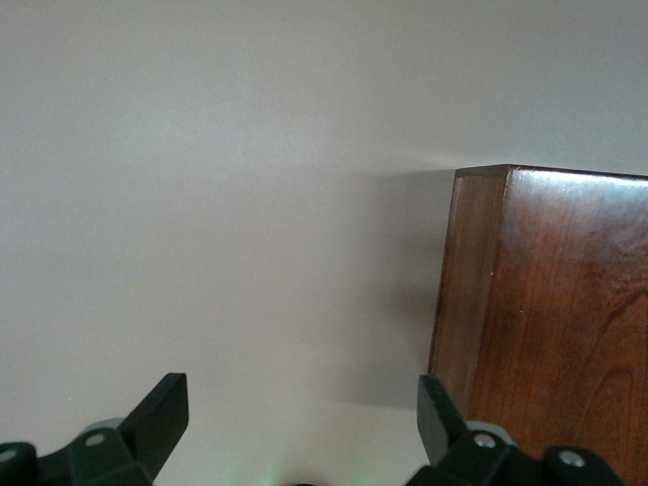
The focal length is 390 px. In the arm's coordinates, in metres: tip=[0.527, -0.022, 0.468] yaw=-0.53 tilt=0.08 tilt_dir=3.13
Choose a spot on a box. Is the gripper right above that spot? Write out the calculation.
Box: at (546, 323)
Where the gripper would land: (341, 248)
Gap right in the picture ≈ 0.225 m
Gap up in the picture ≈ -0.056 m
Picture right, in the arm's axes = (cos(yaw), sin(yaw)) = (cos(-0.53), sin(-0.53)) = (0.863, -0.506)
Picture up, in the arm's axes = (-sin(yaw), cos(yaw)) = (0.506, 0.863)
Move = gap right * picture right + gap up * picture up = 0.225 * (0.863, -0.506) + (-0.056) * (0.506, 0.863) = (0.166, -0.162) m
New position = tip + move = (0.527, -0.022) + (0.166, -0.162) = (0.693, -0.184) m
Length of the move = sqrt(0.166^2 + (-0.162)^2) = 0.232 m
Lined up (within 0.02 m)? 0.232 >= 0.02, so no
